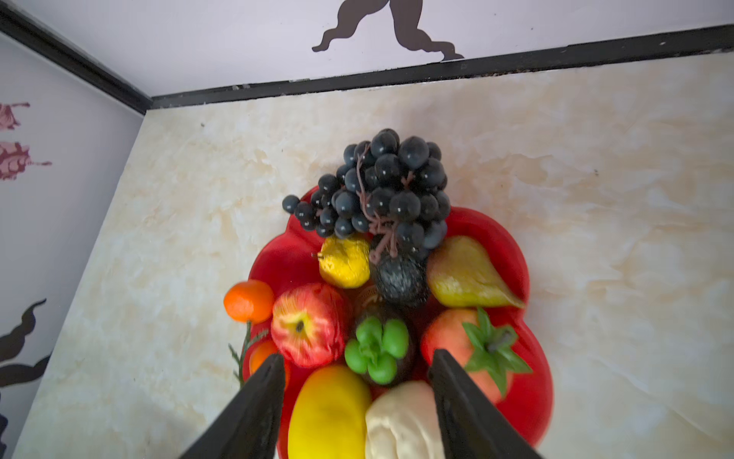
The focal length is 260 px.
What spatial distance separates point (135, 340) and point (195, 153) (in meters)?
0.28

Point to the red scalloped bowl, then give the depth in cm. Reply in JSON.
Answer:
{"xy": [496, 234], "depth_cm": 19.3}

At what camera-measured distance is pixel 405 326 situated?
199mm

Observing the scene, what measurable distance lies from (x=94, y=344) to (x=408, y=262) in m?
0.52

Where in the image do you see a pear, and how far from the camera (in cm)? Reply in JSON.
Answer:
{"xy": [465, 274], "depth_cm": 17.9}

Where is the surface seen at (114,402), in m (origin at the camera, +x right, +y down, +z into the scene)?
(-0.336, 0.236, 0.356)

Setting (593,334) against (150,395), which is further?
(150,395)

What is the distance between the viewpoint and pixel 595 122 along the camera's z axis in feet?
0.76

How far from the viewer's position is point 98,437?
351 millimetres

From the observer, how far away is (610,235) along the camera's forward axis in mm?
207

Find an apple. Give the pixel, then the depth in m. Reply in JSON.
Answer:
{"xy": [308, 323], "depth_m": 0.209}

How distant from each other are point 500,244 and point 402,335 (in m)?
0.10

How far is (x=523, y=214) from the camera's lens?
0.23 m

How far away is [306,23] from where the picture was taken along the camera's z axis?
1.071 ft

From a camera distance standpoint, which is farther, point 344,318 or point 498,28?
point 498,28

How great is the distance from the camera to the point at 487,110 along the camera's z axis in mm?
269

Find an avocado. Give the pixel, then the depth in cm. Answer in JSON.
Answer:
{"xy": [398, 278], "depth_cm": 20.6}

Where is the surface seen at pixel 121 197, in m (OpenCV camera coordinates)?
(-0.439, -0.040, 0.478)

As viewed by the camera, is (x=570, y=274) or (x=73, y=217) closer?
(x=570, y=274)

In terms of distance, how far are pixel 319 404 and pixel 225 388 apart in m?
0.17

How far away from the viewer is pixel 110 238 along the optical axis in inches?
18.03
